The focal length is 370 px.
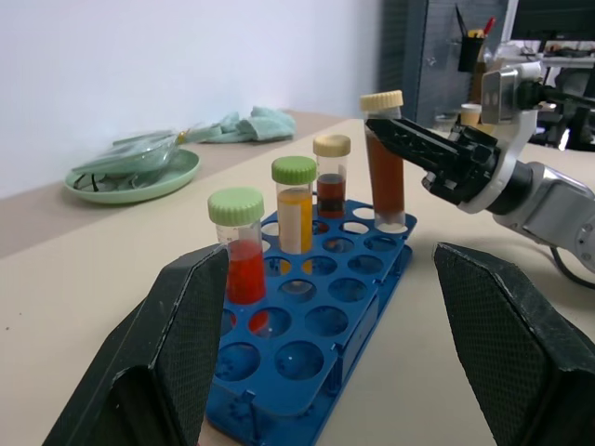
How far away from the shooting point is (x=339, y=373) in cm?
22.1

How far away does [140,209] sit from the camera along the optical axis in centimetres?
47.6

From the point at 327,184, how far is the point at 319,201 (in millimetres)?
21

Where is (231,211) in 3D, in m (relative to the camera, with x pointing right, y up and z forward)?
(-0.038, 0.007, 0.209)

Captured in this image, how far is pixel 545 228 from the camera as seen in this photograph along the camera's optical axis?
0.287 meters

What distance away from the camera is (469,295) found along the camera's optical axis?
83mm

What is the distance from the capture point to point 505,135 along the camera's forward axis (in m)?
0.274

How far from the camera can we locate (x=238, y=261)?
0.754ft

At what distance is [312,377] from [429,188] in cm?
17.7

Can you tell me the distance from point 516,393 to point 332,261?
22.2cm

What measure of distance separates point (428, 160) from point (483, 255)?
0.691 feet

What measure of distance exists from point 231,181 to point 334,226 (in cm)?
26.5

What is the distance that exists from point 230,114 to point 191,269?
77.5 cm

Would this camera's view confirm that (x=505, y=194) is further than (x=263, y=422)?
Yes

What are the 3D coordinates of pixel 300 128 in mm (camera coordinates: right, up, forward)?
(6, 212, 811)

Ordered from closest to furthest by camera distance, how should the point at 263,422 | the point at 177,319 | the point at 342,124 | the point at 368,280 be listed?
1. the point at 177,319
2. the point at 263,422
3. the point at 368,280
4. the point at 342,124

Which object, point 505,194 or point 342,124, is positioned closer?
point 505,194

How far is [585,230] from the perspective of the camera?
0.273m

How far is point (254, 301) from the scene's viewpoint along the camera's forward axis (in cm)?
24.7

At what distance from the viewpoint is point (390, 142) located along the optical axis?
0.280 m

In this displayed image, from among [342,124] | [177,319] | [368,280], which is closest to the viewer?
[177,319]

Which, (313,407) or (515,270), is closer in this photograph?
(515,270)

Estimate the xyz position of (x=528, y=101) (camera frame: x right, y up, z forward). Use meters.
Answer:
(0.162, 0.086, 0.253)
